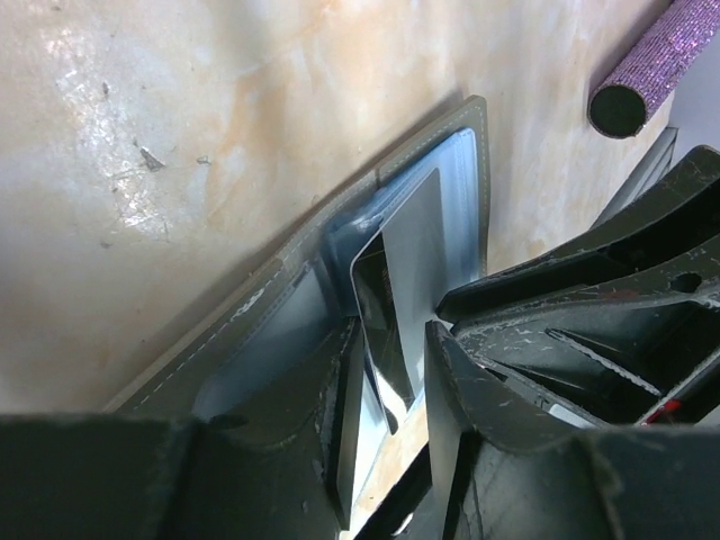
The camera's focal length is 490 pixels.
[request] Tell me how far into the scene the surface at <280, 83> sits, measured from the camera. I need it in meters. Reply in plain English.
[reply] The picture puts the surface at <280, 83> at a depth of 0.115 m.
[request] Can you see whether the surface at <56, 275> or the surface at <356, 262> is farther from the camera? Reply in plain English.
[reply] Measured from the camera, the farther of the surface at <56, 275> and the surface at <356, 262> is the surface at <356, 262>.
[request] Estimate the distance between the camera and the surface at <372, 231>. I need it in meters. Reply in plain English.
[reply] The z-distance from the camera to the surface at <372, 231> is 0.139 m.
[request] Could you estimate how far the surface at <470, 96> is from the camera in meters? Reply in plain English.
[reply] Relative to the camera, the surface at <470, 96> sits at a depth of 0.181 m.
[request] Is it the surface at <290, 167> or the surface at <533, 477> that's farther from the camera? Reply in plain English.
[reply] Comparing the surface at <533, 477> and the surface at <290, 167>, the more distant object is the surface at <290, 167>.
